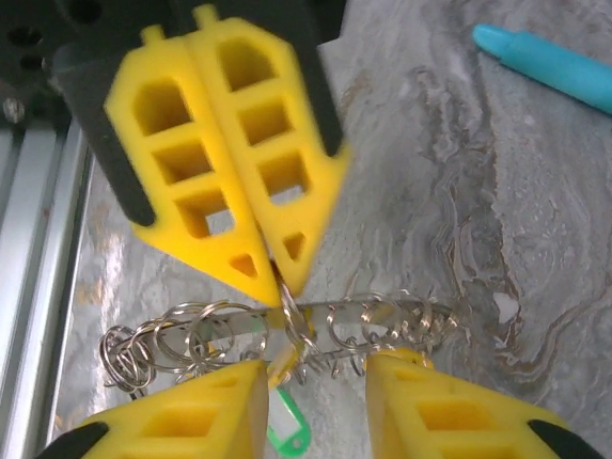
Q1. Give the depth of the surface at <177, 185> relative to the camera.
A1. 88 millimetres

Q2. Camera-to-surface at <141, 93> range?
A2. 83 millimetres

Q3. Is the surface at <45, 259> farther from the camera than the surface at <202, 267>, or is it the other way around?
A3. the surface at <45, 259>

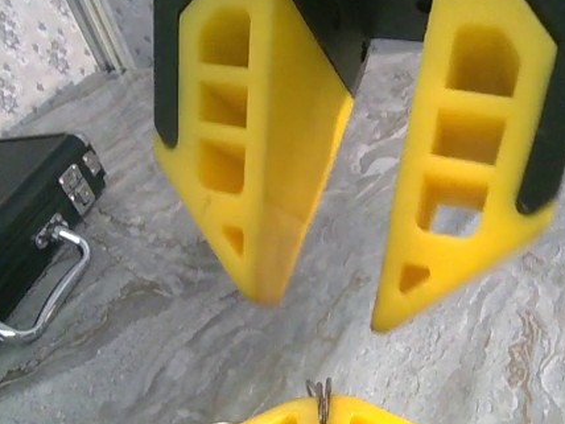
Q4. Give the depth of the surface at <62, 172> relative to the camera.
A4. 458 millimetres

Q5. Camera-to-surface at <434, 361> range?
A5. 288 millimetres

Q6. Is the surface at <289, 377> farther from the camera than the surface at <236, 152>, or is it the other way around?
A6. the surface at <289, 377>

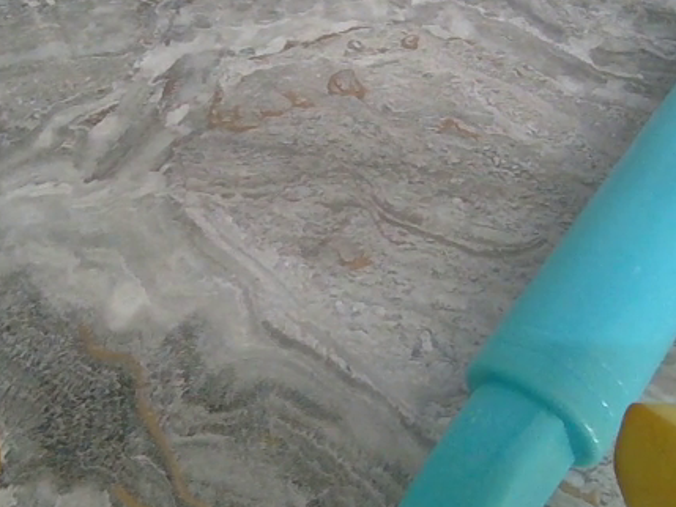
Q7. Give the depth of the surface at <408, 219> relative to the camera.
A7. 188 millimetres

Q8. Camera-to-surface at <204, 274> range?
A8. 177 millimetres

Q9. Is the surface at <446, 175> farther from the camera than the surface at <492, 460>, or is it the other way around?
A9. the surface at <446, 175>

